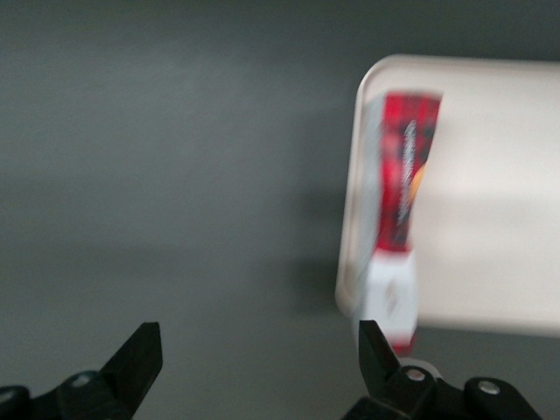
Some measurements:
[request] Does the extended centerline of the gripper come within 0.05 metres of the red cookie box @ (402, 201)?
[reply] No
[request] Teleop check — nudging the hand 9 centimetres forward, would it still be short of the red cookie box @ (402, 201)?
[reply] Yes
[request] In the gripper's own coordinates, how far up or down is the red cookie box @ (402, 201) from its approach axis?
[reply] Up 0.042 metres
